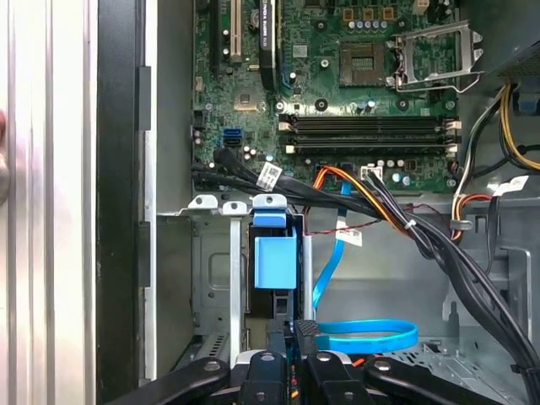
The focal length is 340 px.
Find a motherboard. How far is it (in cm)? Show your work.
Pixel: (295, 92)
Edges: (193, 96), (456, 96)
Span in pixels = 456 - 193 = 263 px
True span ~ 24.2 cm
Distance from the camera = focal length * true span / span in pixels = 340 * 24.2 / 263 = 31.3 cm
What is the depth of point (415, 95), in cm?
30.7
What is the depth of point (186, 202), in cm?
29.0
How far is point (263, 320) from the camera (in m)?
0.175
